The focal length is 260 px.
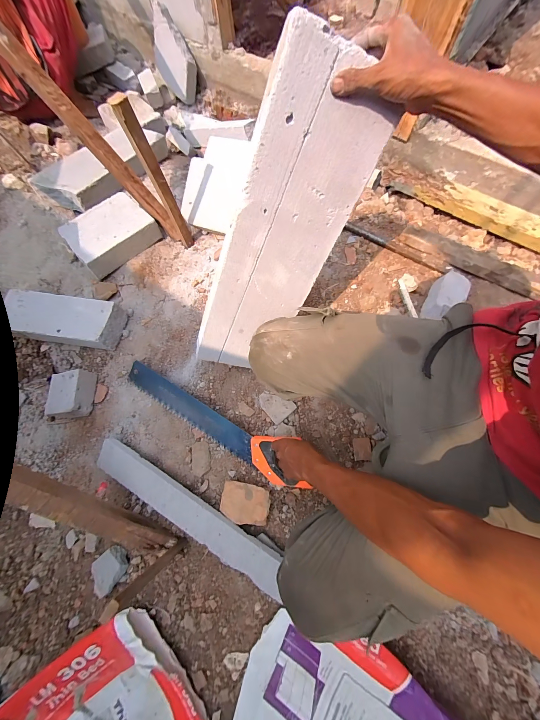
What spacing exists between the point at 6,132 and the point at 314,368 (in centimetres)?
179.7

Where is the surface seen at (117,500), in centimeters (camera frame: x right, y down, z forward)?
(-37.2, 34.3, 63.9)

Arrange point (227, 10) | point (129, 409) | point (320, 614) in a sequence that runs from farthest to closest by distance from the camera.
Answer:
1. point (227, 10)
2. point (129, 409)
3. point (320, 614)

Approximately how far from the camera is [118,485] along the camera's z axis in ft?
2.15

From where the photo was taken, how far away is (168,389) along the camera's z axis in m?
0.70

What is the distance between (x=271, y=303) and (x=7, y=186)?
4.038 ft

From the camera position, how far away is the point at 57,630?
561 millimetres

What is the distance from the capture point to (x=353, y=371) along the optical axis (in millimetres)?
431

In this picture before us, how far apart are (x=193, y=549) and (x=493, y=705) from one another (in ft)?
2.17

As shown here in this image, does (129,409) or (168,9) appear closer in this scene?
(129,409)

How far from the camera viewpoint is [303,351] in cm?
44.0

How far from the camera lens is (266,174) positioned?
1.367 feet

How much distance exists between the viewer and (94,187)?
911mm

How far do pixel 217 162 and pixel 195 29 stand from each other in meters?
0.97

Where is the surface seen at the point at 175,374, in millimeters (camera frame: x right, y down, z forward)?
(-272, 42, 751)

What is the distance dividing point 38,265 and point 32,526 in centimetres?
79.3

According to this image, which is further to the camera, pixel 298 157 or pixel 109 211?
pixel 109 211

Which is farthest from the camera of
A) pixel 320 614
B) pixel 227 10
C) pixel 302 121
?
pixel 227 10

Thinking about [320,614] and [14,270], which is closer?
[320,614]

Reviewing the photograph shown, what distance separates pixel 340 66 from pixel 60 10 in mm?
1501

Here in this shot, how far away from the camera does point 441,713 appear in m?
0.45

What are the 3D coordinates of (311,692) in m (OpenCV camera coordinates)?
(0.079, 0.639, 0.503)

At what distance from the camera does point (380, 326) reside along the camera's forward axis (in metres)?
0.43
